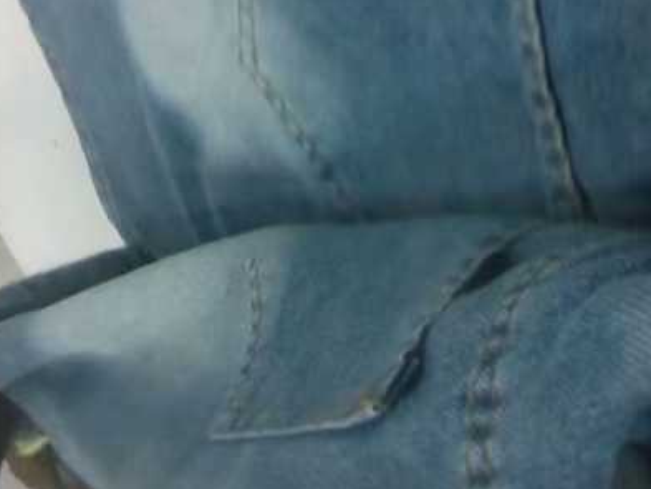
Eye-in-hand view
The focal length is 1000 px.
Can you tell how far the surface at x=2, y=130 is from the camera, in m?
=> 0.702 metres.
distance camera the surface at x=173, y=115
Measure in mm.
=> 373 millimetres.
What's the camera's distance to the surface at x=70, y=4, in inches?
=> 16.6 inches.
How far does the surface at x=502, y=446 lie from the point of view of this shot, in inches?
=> 6.5 inches.
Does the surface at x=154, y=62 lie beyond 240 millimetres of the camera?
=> Yes.
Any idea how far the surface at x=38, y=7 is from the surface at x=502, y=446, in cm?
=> 35.1 centimetres.
